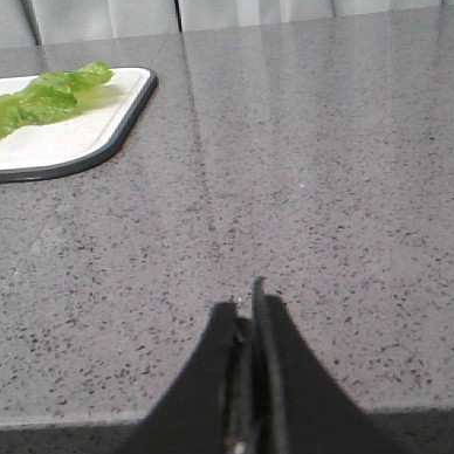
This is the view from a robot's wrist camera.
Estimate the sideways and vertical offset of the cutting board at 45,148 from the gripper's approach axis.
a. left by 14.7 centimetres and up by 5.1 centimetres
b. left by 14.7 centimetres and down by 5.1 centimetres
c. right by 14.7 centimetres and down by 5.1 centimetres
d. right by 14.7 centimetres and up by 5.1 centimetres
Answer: b
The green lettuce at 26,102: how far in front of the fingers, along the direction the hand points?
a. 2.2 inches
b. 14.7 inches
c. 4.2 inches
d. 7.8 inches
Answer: b
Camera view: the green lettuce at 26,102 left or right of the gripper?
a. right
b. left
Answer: b
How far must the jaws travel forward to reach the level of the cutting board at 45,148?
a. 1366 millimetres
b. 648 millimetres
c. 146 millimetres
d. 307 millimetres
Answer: d
